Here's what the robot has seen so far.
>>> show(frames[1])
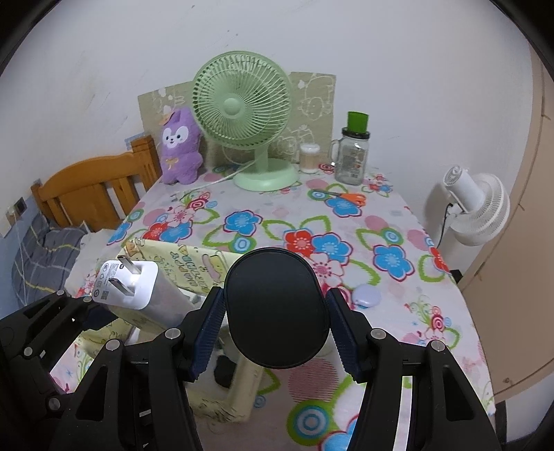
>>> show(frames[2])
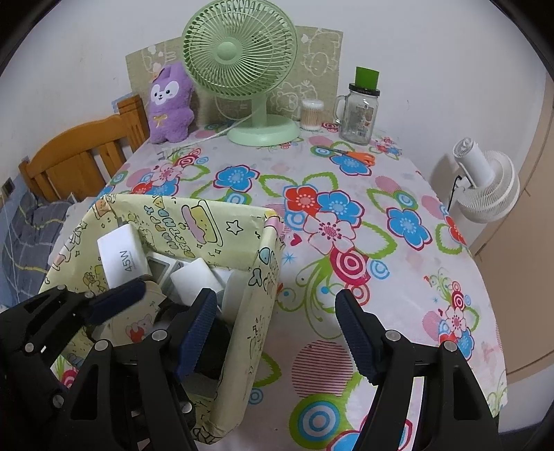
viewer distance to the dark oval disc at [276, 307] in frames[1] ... 11.3 cm
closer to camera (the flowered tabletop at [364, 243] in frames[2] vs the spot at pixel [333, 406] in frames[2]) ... The spot at pixel [333, 406] in frames[2]
